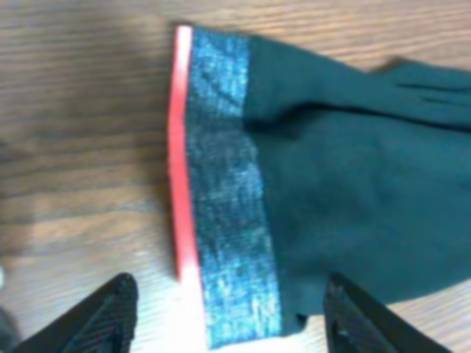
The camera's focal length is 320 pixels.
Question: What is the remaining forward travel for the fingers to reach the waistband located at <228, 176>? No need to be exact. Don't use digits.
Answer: Ten centimetres.

